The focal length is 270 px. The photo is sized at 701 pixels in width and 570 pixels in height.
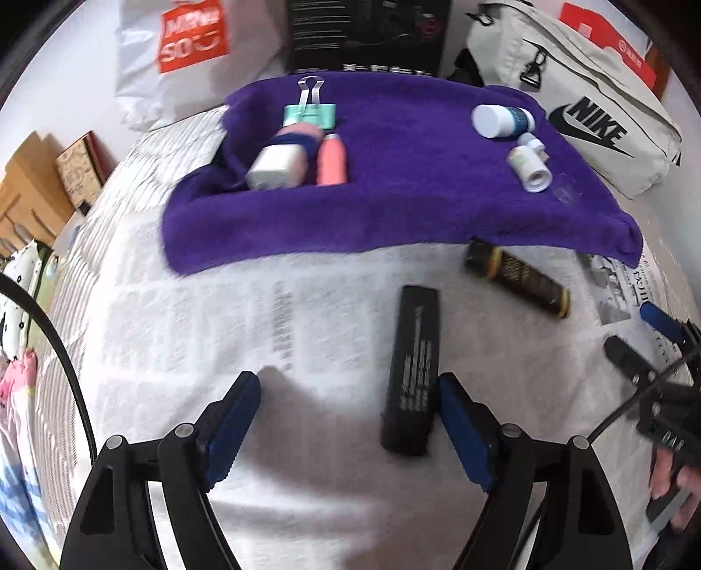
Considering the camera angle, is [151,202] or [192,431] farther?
[151,202]

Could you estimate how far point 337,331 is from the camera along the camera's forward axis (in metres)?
0.13

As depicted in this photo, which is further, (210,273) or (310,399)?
(210,273)

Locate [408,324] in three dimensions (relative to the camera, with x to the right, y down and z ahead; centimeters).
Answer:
(2.8, 0.9, 11.9)

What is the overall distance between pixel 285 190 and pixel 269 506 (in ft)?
0.48

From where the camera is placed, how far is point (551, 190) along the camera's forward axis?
0.18m

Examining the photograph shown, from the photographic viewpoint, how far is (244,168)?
14.5 cm

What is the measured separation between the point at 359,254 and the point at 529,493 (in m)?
0.14

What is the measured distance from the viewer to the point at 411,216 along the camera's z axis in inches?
5.17

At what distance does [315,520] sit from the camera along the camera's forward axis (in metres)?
0.09

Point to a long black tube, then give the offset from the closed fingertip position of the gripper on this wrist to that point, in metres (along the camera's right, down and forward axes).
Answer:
(412,368), offset (0.028, -0.008, -0.022)

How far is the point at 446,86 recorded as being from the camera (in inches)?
8.19

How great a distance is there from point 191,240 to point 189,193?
1.06 inches

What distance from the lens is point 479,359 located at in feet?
0.40

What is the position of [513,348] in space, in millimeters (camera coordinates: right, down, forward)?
(90, 24, 124)

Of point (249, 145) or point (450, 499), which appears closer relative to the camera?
point (450, 499)

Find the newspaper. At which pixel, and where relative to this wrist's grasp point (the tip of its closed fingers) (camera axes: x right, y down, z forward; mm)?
(280,333), offset (-32, -21, -2)

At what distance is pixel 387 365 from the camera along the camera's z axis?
0.12 meters

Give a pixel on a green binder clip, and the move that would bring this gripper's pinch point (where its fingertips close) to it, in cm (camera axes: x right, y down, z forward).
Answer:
(309,113), offset (-3.2, -20.0, 5.8)

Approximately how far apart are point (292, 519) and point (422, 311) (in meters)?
0.11
